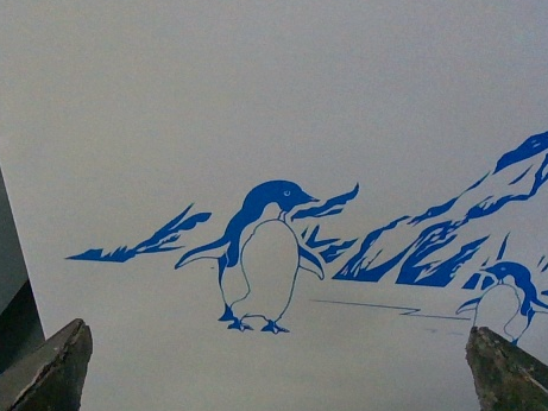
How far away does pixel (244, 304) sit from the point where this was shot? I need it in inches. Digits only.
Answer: 13.7
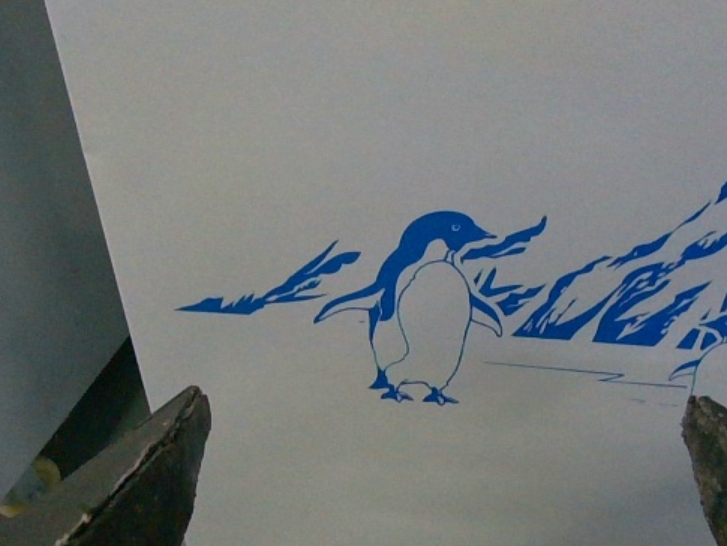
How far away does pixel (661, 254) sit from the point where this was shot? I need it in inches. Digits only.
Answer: 11.5
